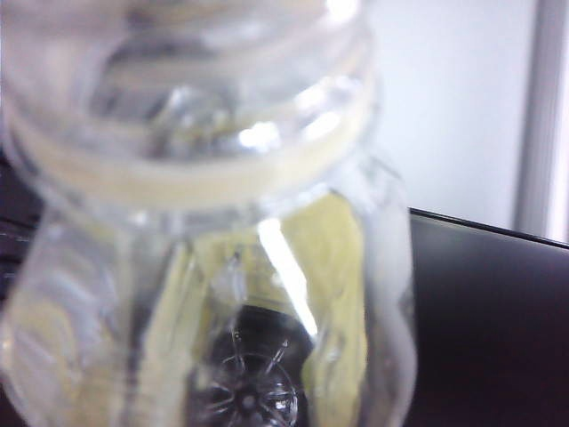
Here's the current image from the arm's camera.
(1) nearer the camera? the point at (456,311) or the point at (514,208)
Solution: point at (456,311)
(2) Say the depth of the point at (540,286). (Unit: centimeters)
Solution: 21.4
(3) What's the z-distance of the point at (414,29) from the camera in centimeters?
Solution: 37.5
